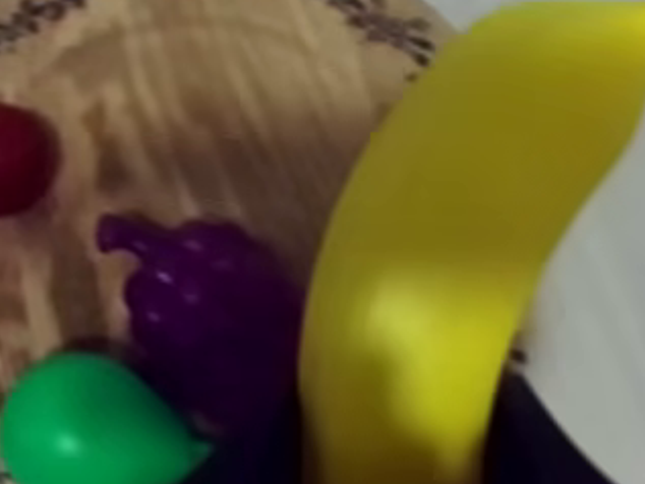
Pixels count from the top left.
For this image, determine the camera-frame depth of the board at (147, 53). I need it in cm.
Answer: It's 34.2 cm away.
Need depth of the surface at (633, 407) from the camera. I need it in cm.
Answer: Estimated at 34.9 cm.
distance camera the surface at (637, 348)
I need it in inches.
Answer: 13.9 in.
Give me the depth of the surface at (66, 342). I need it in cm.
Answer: About 32.4 cm.
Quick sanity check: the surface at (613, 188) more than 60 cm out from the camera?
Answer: Nope.
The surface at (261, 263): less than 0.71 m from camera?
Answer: Yep.
